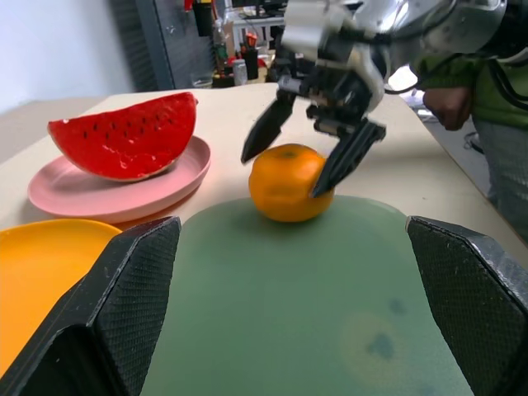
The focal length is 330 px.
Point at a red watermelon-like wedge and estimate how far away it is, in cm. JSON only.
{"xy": [125, 144], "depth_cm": 36.0}
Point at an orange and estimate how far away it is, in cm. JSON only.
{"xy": [286, 171], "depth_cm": 25.4}
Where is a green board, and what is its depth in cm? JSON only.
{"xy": [310, 308], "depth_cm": 22.3}
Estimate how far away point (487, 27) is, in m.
0.273
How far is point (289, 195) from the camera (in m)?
0.255
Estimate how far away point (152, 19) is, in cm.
104.4
